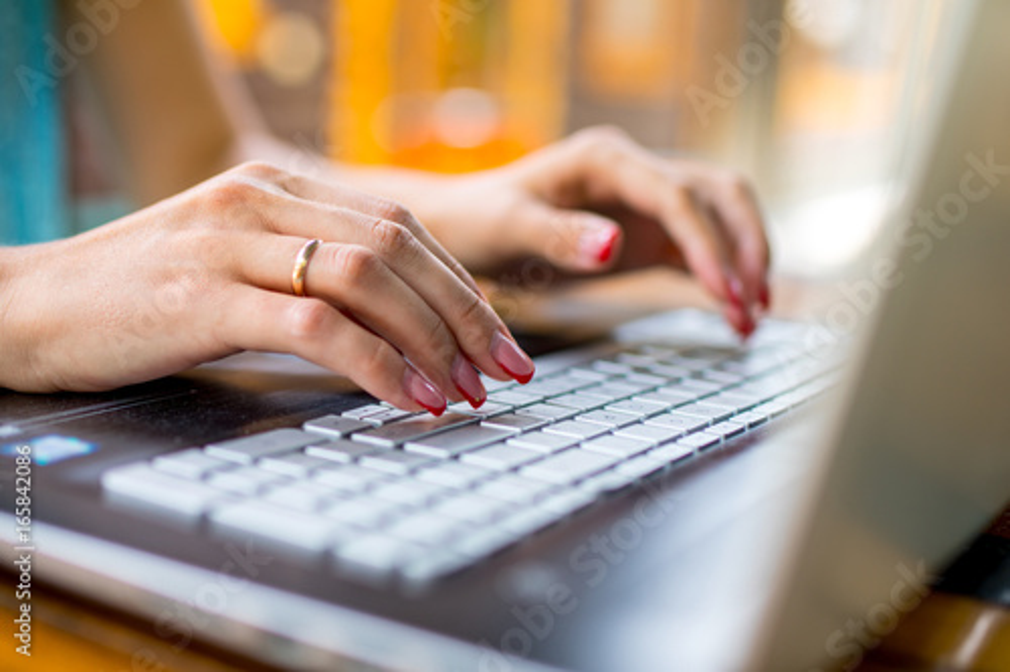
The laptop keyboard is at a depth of 20 in.
